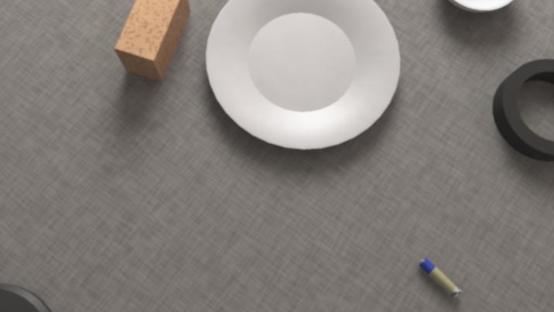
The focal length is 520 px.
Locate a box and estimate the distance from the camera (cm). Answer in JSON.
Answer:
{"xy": [153, 28], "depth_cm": 51.5}

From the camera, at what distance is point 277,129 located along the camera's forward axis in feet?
1.754

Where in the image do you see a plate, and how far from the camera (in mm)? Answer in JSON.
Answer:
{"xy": [302, 60], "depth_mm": 566}

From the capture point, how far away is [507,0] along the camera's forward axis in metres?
0.568

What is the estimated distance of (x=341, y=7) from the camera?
0.577m

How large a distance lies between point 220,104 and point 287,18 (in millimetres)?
124

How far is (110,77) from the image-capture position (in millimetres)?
555

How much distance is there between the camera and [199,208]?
524mm

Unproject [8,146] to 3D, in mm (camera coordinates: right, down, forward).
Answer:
(-278, -10, 530)

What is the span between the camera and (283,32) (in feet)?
1.881

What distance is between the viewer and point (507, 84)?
548 mm

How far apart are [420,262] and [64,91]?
406 millimetres

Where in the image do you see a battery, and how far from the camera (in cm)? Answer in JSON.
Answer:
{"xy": [439, 278], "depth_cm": 50.8}

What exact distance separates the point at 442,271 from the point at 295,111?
21.6 centimetres

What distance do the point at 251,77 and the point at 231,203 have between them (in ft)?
0.447

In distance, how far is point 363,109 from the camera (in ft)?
1.788

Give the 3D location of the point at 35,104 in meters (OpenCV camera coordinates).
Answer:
(-0.257, -0.054, 0.543)
